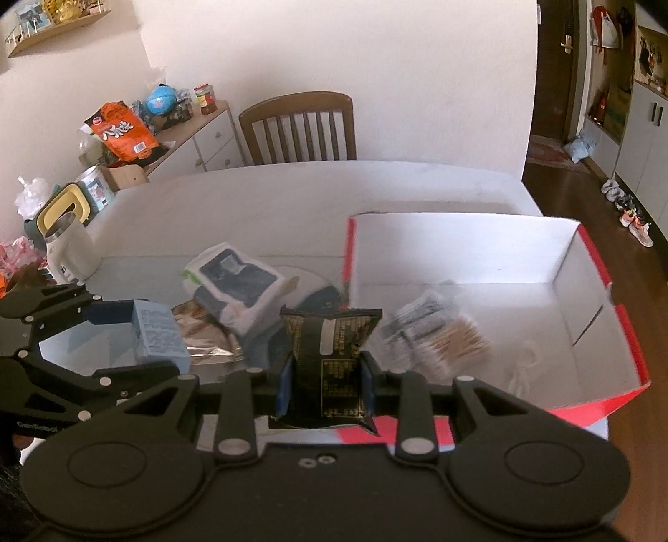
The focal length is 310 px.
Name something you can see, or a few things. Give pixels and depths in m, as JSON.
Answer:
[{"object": "brown wooden chair", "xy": [299, 104], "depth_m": 0.959}, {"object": "white kettle", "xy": [69, 246], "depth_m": 0.423}, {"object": "low cabinet", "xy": [201, 144], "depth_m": 0.923}, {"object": "orange bag", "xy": [123, 136], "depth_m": 0.625}, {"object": "table", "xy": [292, 188], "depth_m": 0.548}]

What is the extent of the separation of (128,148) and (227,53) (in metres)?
0.528

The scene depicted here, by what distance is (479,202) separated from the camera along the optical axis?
18.22 inches

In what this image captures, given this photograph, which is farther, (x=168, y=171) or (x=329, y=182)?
(x=168, y=171)

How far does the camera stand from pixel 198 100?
0.998 meters

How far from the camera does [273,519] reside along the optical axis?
0.127 feet

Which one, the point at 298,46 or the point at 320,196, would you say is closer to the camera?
the point at 320,196

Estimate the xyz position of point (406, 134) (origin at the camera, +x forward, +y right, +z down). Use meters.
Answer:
(1.033, 0.301, -0.564)

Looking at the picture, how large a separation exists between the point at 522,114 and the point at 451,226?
943 mm

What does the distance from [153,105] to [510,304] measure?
1280 millimetres

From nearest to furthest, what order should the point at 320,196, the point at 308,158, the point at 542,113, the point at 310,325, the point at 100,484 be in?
the point at 100,484 → the point at 310,325 → the point at 320,196 → the point at 308,158 → the point at 542,113

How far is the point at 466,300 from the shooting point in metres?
0.334

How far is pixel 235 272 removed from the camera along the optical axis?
1.210 feet

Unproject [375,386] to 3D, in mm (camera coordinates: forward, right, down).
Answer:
(92, 16, 31)

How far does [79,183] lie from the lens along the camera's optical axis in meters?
0.590

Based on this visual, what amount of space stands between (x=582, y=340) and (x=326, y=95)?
1020 mm

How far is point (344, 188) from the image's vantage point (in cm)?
52.5

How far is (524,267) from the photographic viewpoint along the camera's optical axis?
0.318 m
